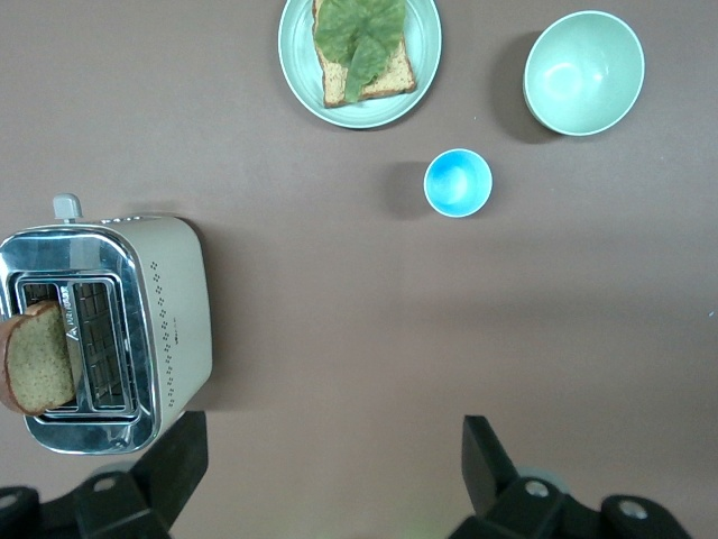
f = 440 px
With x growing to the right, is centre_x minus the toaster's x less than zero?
no
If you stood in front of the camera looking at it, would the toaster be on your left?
no
